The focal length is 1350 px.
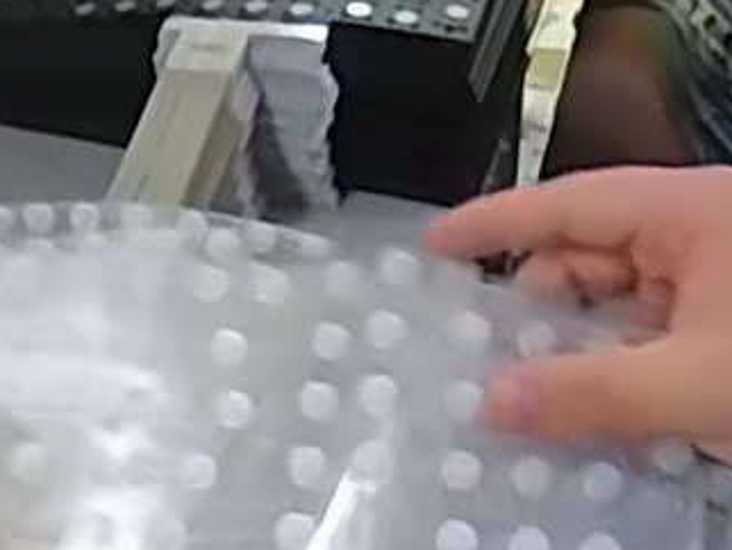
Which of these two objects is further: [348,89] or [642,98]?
[642,98]

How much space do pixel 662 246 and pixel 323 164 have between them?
24.3cm

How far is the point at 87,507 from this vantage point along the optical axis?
15.04 inches

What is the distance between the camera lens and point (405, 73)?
1.817 feet

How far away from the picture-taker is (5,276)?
1.373 feet

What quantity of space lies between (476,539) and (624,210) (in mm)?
96

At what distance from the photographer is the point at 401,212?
603 mm

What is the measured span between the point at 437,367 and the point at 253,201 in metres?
0.250

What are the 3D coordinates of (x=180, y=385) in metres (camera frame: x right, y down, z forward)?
(-0.054, 0.032, 0.394)

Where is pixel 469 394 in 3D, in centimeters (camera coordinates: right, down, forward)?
(2.8, 3.2, 36.1)

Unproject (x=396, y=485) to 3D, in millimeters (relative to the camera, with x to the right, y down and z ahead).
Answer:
(8, 55, 353)

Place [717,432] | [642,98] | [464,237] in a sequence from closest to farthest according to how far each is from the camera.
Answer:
[717,432] → [464,237] → [642,98]

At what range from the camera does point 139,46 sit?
59.5 cm

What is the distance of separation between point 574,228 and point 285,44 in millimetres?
220

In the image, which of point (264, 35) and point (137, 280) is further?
point (264, 35)

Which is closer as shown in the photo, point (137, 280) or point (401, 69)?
point (137, 280)

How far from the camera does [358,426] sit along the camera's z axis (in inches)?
14.29

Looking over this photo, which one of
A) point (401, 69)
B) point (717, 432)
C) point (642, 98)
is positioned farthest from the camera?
point (642, 98)

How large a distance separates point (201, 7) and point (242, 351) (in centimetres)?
22.6

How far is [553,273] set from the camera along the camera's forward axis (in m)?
0.383

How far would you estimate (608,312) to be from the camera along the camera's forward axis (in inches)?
14.82

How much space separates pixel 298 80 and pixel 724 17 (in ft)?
2.391

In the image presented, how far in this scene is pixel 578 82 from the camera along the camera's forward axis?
1.140m
